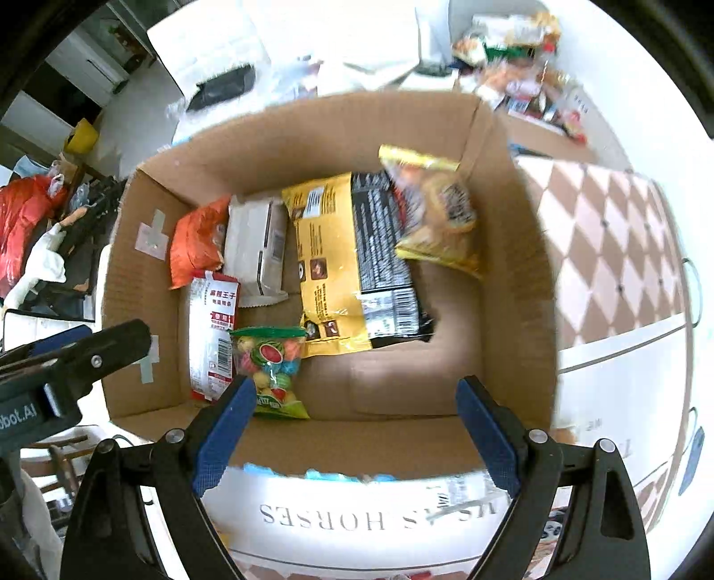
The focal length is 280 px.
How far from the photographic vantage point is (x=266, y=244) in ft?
0.728

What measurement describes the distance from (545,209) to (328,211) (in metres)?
0.224

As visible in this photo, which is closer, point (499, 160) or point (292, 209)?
point (499, 160)

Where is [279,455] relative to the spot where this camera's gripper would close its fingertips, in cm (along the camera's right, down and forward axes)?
(-4.5, 5.2, 0.8)

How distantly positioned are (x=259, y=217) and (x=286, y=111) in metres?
0.096

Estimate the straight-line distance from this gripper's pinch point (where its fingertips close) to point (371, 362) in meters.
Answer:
0.093

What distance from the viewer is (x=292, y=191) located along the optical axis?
0.230 meters

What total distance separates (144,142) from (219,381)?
1061mm

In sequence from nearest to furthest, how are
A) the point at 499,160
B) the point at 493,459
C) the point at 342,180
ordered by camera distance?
the point at 493,459, the point at 499,160, the point at 342,180

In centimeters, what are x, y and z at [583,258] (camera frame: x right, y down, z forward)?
(24.5, -4.7, 21.6)

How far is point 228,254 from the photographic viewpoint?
22.2 cm

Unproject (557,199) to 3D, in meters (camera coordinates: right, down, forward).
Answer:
(0.224, -0.114, 0.228)

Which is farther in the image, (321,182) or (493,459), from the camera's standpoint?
(321,182)

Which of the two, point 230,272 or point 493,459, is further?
point 230,272

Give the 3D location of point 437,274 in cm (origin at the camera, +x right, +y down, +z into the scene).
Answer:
(7.0, -2.4, 22.6)

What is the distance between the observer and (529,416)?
14.0 centimetres

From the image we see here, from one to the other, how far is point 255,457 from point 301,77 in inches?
31.55

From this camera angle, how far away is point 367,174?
21.4 cm

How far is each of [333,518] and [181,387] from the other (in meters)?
0.207

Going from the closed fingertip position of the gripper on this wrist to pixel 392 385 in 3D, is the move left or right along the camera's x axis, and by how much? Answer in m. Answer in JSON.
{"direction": "right", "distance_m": 0.029}

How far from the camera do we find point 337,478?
11.5cm

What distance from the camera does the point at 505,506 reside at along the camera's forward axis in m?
0.190

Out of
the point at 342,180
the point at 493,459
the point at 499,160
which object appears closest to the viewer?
the point at 493,459

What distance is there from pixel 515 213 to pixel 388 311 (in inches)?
4.56

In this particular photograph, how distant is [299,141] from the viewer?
0.667 feet

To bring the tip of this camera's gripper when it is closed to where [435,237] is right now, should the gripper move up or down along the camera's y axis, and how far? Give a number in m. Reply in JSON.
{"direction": "up", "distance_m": 0.081}

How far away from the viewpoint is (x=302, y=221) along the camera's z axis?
21.2 centimetres
